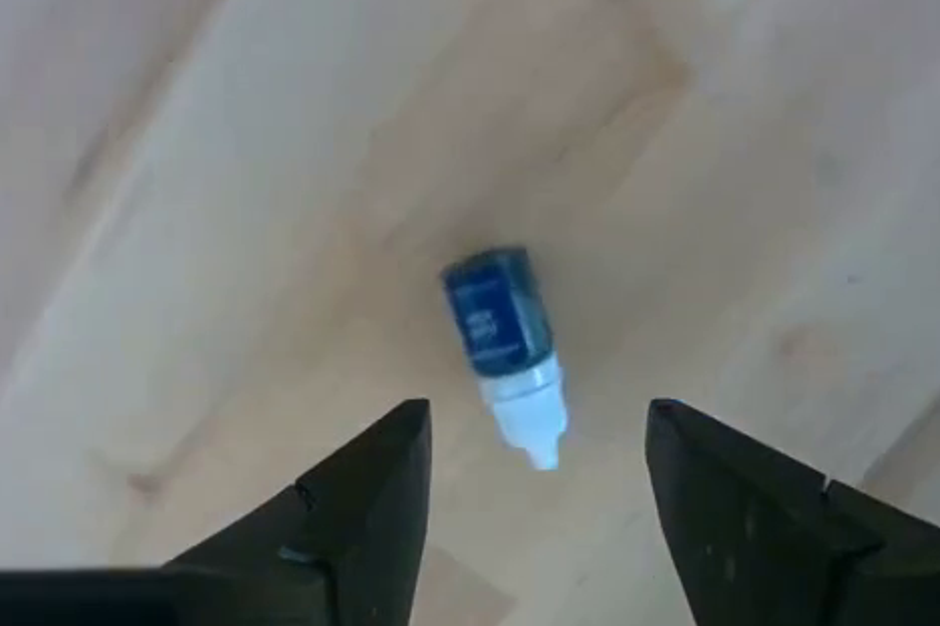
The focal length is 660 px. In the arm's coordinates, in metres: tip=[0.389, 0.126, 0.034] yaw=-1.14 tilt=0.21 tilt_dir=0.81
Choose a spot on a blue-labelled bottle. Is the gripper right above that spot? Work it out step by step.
Blue-labelled bottle: pixel (505, 348)
Spot straight below the gripper: (552, 393)
Offset right in the image ≈ -0.010 m
Offset up in the image ≈ 0.010 m
Image right, in the arm's axes = (cos(yaw), sin(yaw)) = (cos(-1.14), sin(-1.14)) = (0.418, -0.909)
Image up, in the arm's axes = (-sin(yaw), cos(yaw)) = (0.909, 0.418)
Move = offset right × image right + offset up × image up = -0.010 × (0.418, -0.909) + 0.010 × (0.909, 0.418) = (0.005, 0.013) m
Goal = tip + move = (0.389, 0.126) + (0.005, 0.013) = (0.394, 0.139) m
Distance to move = √(0.005² + 0.013²) = 0.014 m
Lined up (within 0.02 m)? 0.014 < 0.02, so yes
